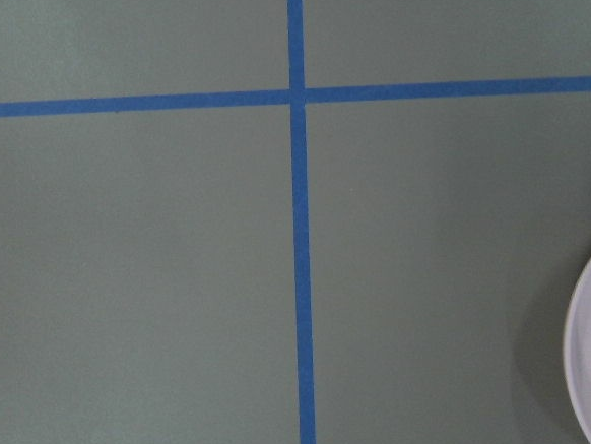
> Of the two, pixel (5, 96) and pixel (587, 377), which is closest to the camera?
Pixel (587, 377).
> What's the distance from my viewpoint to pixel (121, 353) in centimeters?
31.1 cm.
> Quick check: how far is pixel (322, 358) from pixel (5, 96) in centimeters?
27.9 cm.
